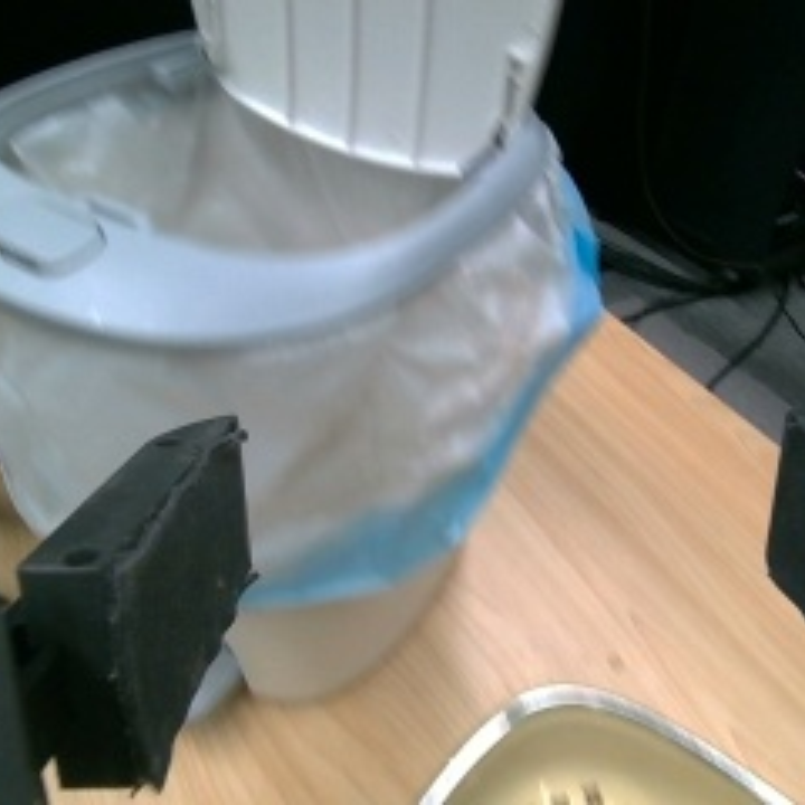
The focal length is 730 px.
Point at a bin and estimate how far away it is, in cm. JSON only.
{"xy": [256, 367], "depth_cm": 19.1}
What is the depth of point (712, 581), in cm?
42.3
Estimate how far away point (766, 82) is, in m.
1.439
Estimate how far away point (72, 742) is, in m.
0.067
